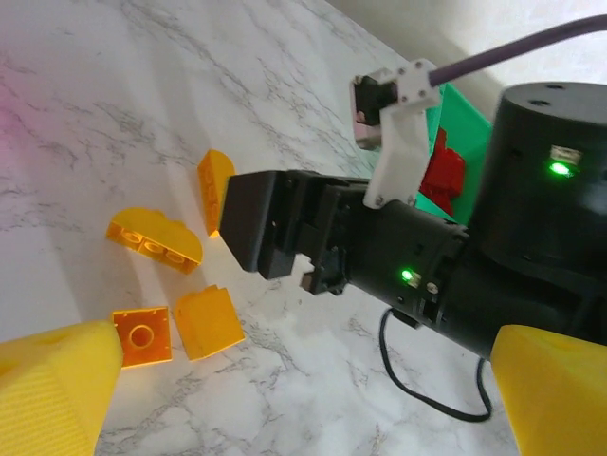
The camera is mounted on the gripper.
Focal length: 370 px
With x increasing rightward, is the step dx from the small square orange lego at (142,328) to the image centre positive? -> Yes
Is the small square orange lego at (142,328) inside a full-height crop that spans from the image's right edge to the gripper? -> No
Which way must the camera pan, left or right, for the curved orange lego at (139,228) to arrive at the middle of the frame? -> Left
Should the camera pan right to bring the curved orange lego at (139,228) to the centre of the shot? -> No
